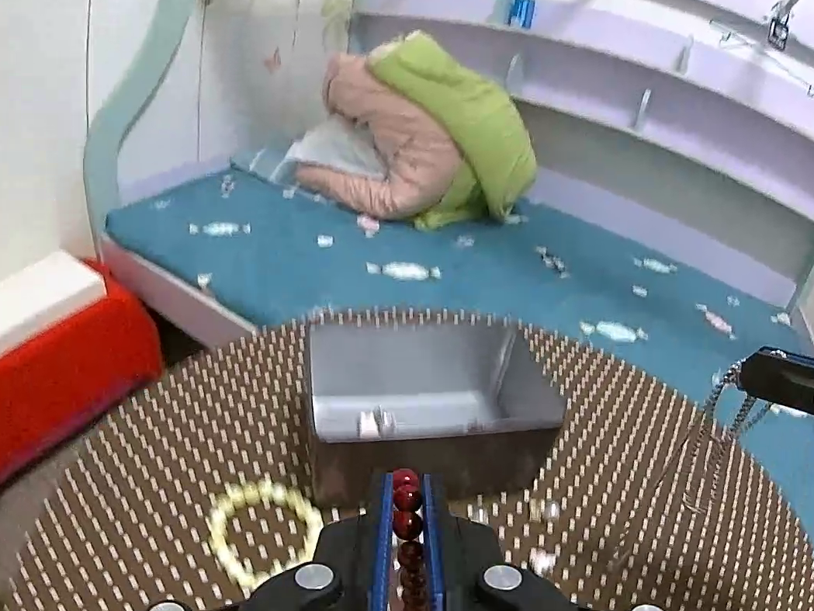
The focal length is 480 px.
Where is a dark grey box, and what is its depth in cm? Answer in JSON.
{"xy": [459, 402], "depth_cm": 35.5}
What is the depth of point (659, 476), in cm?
31.8
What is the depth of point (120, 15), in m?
0.858
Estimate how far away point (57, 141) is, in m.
0.919
